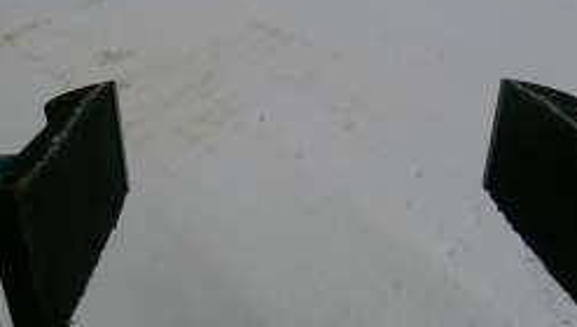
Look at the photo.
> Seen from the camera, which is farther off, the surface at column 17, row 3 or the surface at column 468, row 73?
The surface at column 17, row 3
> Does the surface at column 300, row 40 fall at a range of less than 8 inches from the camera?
No
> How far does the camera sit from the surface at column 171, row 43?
~12.1 inches
